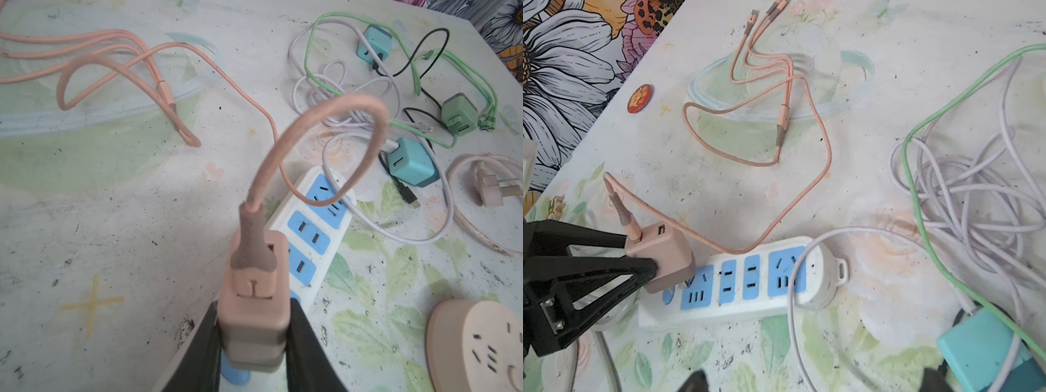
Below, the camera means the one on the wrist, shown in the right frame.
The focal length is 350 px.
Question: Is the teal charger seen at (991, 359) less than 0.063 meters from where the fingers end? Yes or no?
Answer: no

